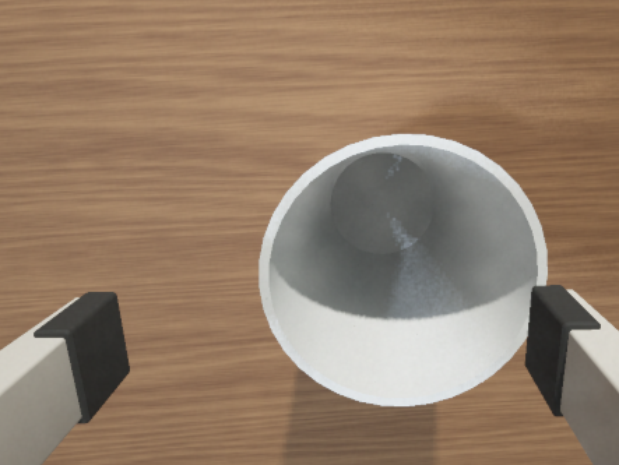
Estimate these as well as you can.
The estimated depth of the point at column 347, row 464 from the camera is 289 millimetres.
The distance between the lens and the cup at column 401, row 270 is 223 millimetres.
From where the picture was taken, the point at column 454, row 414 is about 273 millimetres away.
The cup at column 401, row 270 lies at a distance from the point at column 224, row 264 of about 100 millimetres.
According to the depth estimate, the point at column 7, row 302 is 279 millimetres from the camera.
